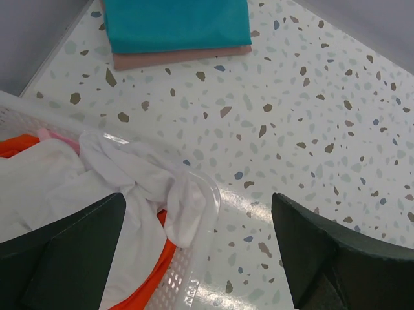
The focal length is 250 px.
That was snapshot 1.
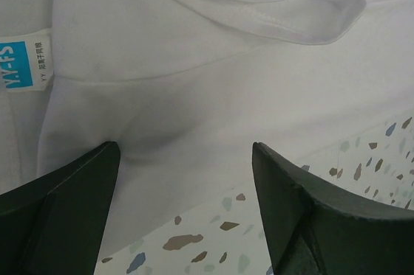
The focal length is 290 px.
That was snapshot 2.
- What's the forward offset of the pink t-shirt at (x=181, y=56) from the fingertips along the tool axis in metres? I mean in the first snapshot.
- 0.320 m
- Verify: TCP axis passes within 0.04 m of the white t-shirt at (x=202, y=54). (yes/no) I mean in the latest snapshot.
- Yes
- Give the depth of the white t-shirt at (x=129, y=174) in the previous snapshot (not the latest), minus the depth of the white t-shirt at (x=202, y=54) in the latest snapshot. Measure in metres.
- 0.102 m
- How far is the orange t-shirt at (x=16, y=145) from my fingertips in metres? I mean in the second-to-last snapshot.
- 0.277 m
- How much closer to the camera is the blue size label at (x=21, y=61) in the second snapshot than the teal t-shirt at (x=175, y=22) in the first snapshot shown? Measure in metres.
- 0.256 m
